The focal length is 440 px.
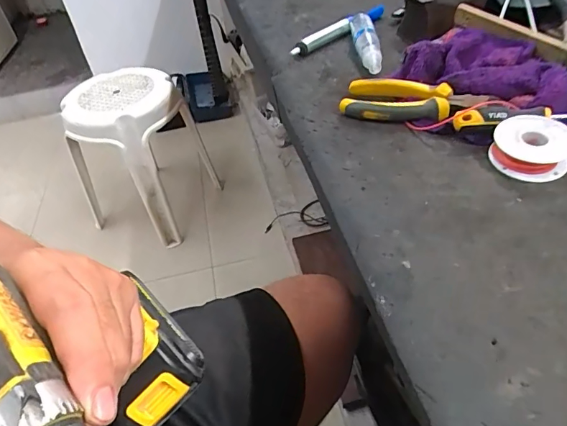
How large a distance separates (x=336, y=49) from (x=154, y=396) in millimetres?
468

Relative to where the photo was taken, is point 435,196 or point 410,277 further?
point 435,196

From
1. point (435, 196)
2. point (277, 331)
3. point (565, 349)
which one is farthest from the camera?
point (277, 331)

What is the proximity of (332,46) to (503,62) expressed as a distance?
0.748 feet

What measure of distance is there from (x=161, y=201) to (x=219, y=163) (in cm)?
46.8

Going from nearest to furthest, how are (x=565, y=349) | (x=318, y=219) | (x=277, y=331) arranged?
(x=565, y=349) → (x=277, y=331) → (x=318, y=219)

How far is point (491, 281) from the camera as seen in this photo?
0.954 feet

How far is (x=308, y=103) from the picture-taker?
49.0 centimetres

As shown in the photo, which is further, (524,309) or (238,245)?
(238,245)

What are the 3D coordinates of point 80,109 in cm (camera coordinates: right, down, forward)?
(-55.5, -28.1, 118.7)

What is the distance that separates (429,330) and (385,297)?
0.119 ft

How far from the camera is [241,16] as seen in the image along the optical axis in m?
0.742

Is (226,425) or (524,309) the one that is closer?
(524,309)

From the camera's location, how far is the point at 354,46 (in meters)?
0.573

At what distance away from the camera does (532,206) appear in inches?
13.43

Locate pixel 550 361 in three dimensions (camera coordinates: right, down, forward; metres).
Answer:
(0.153, 0.085, 0.249)

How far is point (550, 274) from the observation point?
0.293m

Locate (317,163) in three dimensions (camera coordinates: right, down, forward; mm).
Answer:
(33, -47, 412)

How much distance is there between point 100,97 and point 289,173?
28.24 inches

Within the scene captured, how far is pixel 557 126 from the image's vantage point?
1.228 feet

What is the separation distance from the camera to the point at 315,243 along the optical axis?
4.292 feet

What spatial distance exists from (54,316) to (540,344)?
0.858 feet

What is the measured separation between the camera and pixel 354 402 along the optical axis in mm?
960
